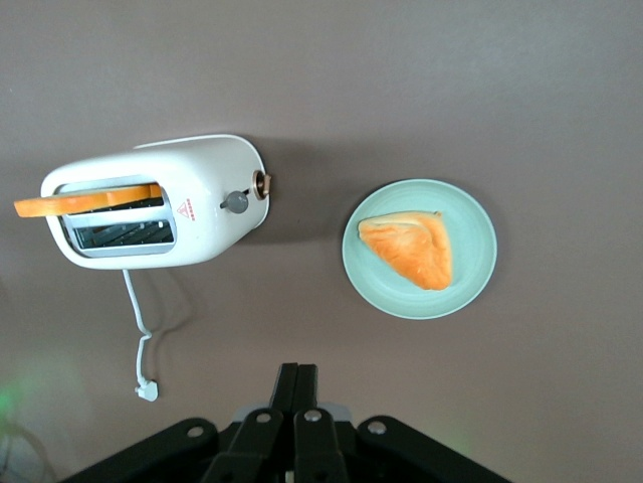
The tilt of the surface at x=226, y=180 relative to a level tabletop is 88 deg.
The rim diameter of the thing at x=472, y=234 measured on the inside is 18.9 cm.
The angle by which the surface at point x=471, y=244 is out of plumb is 84 deg.
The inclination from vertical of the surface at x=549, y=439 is 90 deg.
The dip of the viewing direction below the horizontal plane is 67 deg.
